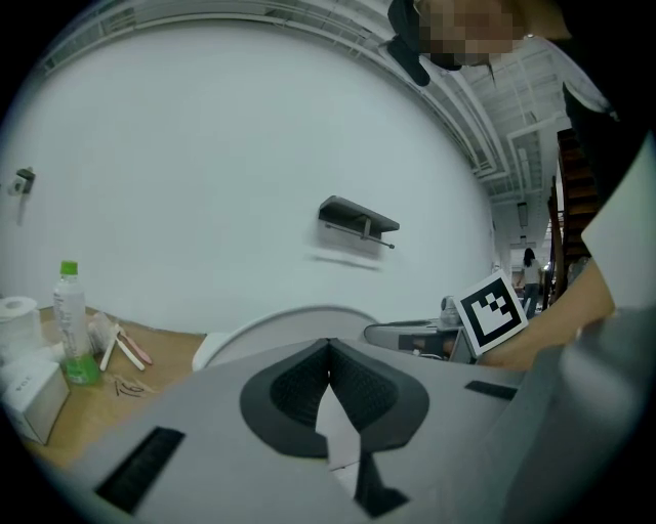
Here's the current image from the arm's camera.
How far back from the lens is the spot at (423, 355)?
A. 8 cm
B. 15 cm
B. 15 cm
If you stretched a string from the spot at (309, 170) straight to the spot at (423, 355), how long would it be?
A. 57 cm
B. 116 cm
A. 57 cm
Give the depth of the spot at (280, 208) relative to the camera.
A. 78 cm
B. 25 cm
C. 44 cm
C. 44 cm
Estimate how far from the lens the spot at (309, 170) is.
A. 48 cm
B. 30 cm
A. 48 cm
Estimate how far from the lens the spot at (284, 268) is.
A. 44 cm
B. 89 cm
A. 44 cm
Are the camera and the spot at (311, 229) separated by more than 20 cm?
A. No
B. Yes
B. Yes
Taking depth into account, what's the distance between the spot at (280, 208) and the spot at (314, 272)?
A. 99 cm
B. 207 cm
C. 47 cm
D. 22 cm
D. 22 cm
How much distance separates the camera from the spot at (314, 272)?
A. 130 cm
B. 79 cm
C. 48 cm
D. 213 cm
C. 48 cm
